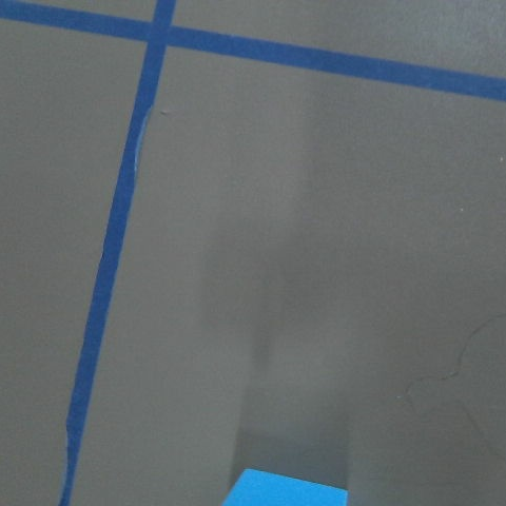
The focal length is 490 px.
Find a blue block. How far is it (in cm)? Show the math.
Location: (257, 487)
Endpoints: (233, 487), (334, 487)
Size in pixels = 334 − 233 = 101 px
Actual size ≈ 4.8 cm
Depth = focal length × actual size ÷ size in pixels = 490 × 4.8 ÷ 101 = 23.3 cm
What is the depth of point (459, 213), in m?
0.224
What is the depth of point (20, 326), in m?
0.250
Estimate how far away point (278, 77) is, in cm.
23.4
